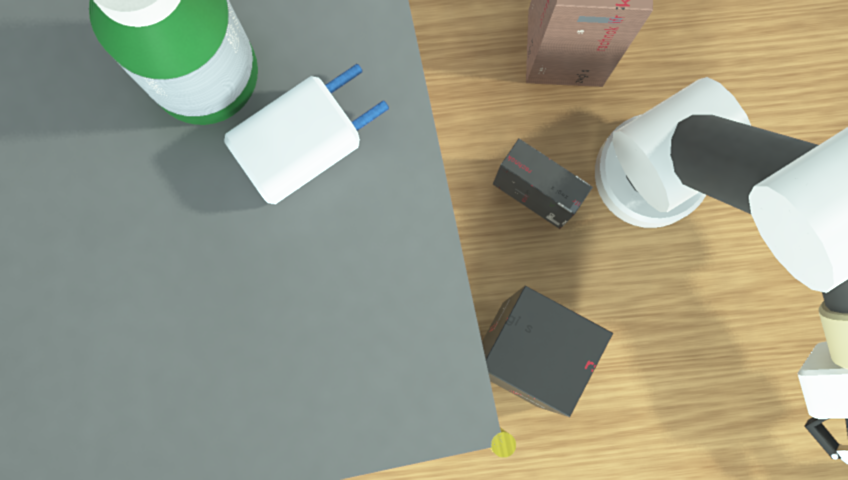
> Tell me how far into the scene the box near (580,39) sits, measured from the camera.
810 millimetres.
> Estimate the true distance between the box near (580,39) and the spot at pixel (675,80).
~172 millimetres
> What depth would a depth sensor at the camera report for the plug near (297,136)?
Estimated at 394 millimetres.
